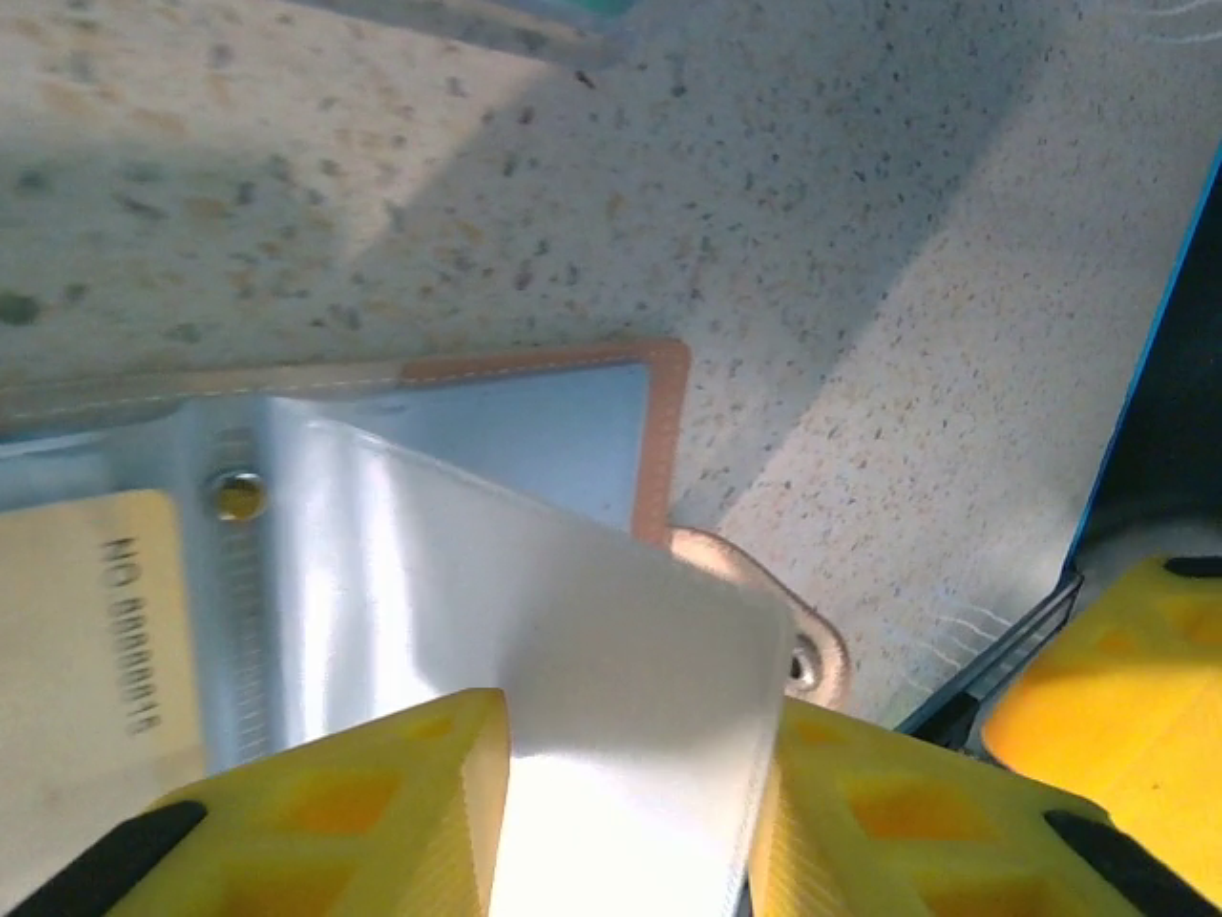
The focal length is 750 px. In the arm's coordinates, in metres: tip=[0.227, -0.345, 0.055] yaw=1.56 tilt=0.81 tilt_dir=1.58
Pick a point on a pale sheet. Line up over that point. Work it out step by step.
Pale sheet: pixel (611, 650)
Spot straight below the gripper: (621, 730)
Gap right in the picture ≈ -0.004 m
Gap up in the picture ≈ 0.017 m
Picture right, in the arm's axes = (cos(yaw), sin(yaw)) = (cos(1.56), sin(1.56)) = (0.011, 1.000)
Picture up, in the arm's axes = (-sin(yaw), cos(yaw)) = (-1.000, 0.011)
Move = gap right * picture right + gap up * picture up = -0.004 * (0.011, 1.000) + 0.017 * (-1.000, 0.011) = (-0.017, -0.004) m
Target = tip + move = (0.227, -0.345) + (-0.017, -0.004) = (0.210, -0.349) m
Distance to move = sqrt((-0.017)^2 + (-0.004)^2) = 0.017 m
Lined up before the move (within 0.02 m)? 0.017 < 0.02, so yes
